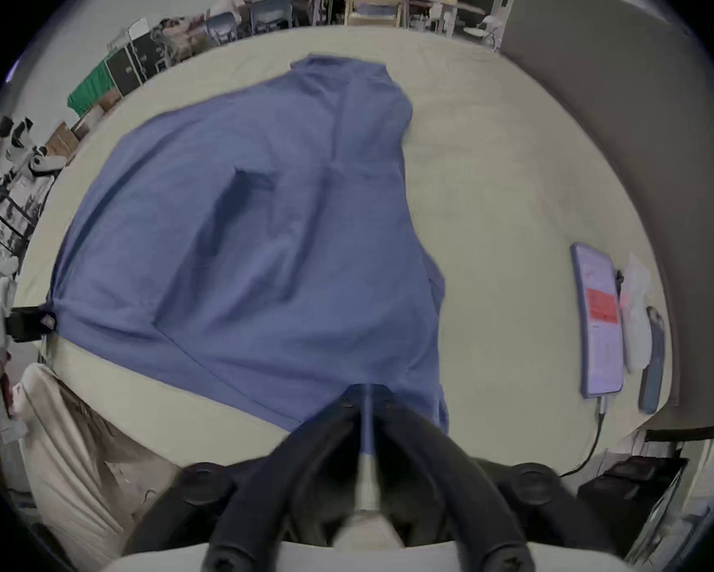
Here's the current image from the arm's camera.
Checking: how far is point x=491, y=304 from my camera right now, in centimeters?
17.9 cm
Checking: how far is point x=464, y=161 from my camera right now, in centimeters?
22.2 cm
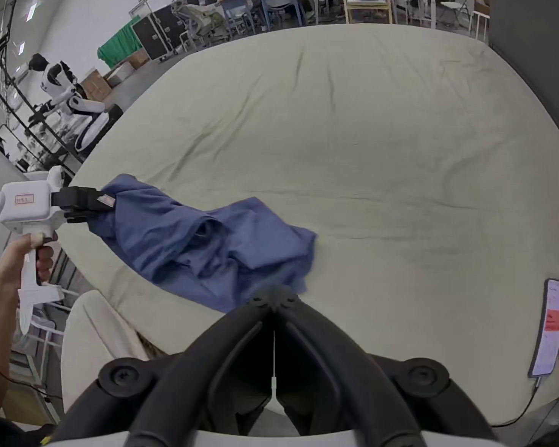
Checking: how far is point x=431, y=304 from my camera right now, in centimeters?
23.7 cm
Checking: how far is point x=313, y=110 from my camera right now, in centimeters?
46.4 cm
